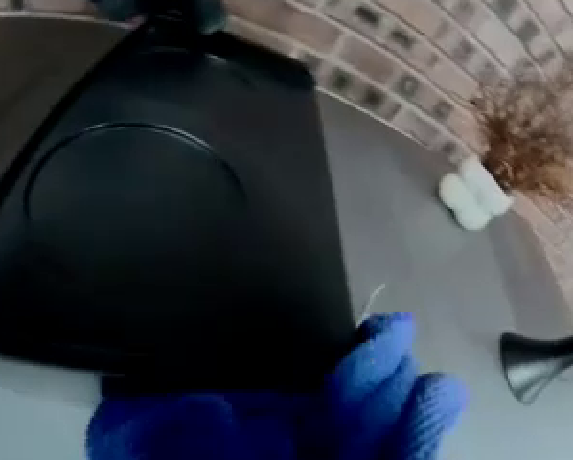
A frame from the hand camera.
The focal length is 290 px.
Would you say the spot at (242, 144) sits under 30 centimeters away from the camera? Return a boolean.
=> true
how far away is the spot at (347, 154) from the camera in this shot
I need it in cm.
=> 35.5 centimeters
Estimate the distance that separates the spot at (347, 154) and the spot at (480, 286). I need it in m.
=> 0.241 meters
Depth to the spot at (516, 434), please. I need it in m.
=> 0.202 meters
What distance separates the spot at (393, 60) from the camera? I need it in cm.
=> 50.9 centimeters
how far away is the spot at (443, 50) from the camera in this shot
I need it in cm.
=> 48.3 centimeters
